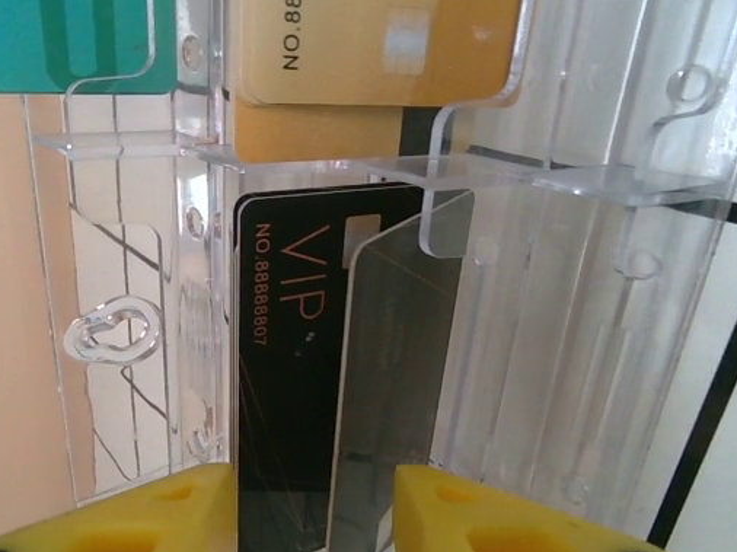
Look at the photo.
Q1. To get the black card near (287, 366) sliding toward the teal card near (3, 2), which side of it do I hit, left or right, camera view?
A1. Right.

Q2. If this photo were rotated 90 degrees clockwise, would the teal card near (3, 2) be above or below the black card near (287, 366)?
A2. Above.

